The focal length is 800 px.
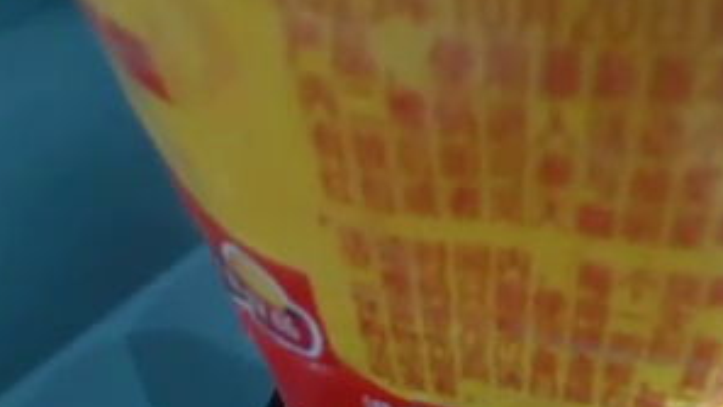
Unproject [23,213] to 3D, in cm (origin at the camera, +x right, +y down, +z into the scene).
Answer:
(-12.0, 0.5, 30.0)

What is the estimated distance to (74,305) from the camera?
0.275 m

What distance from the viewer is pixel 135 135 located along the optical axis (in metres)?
0.327

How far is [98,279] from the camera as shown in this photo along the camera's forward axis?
283 millimetres

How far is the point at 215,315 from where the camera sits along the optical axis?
0.275 metres

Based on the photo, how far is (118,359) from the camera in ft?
0.862

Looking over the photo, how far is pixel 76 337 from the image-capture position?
0.268 metres

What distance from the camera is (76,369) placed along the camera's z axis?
0.260 metres

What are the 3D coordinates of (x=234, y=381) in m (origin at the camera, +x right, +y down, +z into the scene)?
(-0.041, 0.058, 0.260)

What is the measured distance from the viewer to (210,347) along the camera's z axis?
26.7 centimetres

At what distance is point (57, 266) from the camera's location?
285 mm

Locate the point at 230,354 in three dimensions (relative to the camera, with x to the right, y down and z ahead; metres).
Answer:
(-0.043, 0.050, 0.265)
